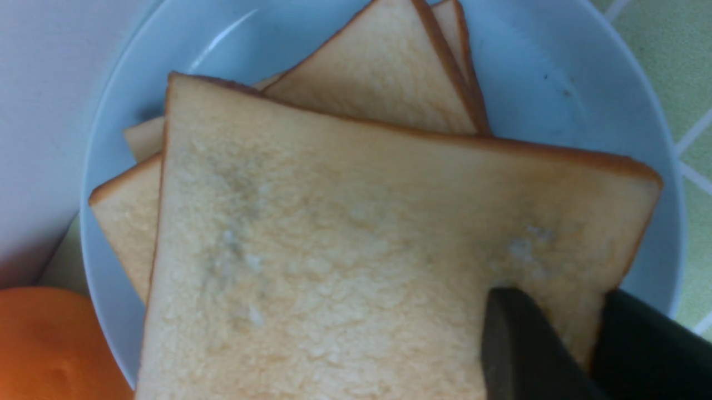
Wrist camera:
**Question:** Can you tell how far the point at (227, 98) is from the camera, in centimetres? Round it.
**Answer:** The camera is 12 centimetres from the point at (227, 98).

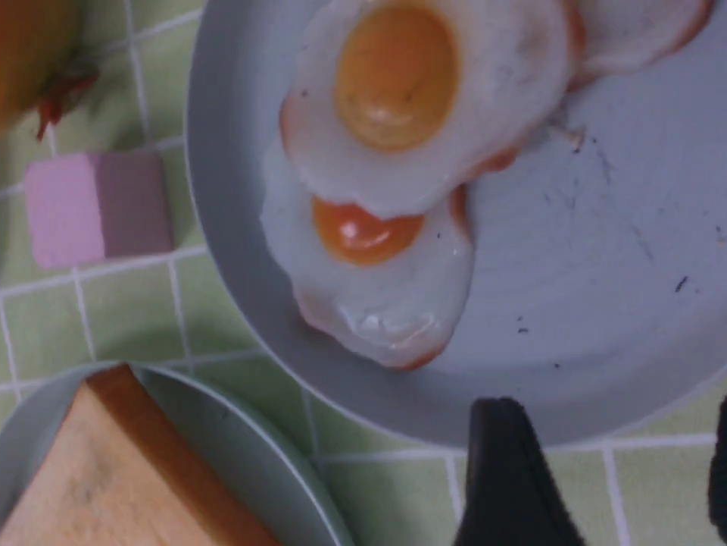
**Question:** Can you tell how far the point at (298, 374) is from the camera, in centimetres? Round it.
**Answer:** The camera is 22 centimetres from the point at (298, 374).

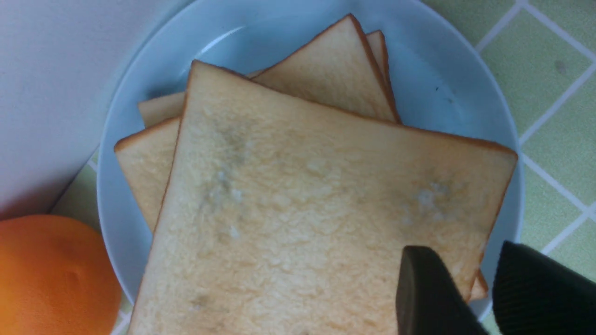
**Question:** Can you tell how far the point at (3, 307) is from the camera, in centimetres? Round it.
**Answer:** The camera is 17 centimetres from the point at (3, 307).

